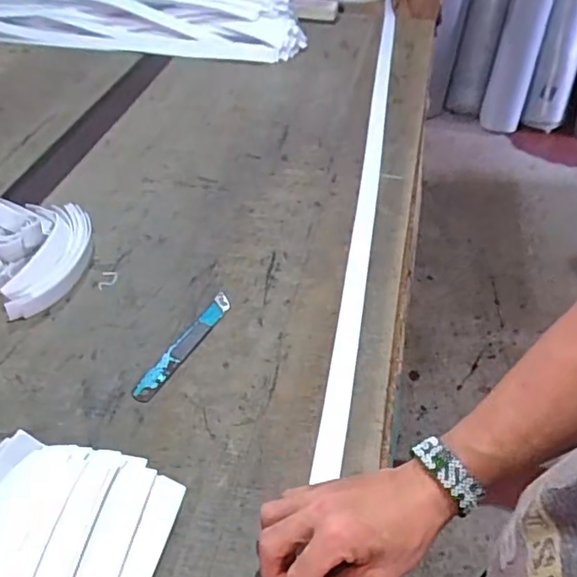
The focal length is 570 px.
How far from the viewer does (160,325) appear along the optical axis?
0.639m

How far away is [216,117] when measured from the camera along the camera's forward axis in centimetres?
101.8

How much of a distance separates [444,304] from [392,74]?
2.960 ft

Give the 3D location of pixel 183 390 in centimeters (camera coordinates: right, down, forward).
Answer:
(-10.5, 10.2, 56.5)

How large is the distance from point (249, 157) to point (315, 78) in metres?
0.300

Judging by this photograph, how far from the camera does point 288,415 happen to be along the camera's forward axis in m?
0.545

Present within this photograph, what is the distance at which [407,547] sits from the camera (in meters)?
0.386

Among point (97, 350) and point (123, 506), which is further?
point (97, 350)

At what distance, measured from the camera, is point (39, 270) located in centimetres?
66.0

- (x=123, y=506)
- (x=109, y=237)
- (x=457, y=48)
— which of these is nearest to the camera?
(x=123, y=506)

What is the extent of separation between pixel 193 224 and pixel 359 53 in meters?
0.671

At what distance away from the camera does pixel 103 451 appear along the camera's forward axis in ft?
1.619

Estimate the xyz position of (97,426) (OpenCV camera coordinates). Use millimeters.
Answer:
(-181, 131, 531)

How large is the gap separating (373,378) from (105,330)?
29.8 cm

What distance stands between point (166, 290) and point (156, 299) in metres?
0.019

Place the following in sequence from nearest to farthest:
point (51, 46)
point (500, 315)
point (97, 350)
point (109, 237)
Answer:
point (97, 350) → point (109, 237) → point (51, 46) → point (500, 315)

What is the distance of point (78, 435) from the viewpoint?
520 mm

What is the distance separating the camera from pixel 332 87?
107.3 cm

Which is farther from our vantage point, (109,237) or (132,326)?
(109,237)

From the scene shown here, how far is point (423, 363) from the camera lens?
165.0 cm

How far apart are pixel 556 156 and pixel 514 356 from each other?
1.190 meters

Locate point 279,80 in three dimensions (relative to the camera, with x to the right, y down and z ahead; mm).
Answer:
(-17, -398, 1125)

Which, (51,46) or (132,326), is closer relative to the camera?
(132,326)
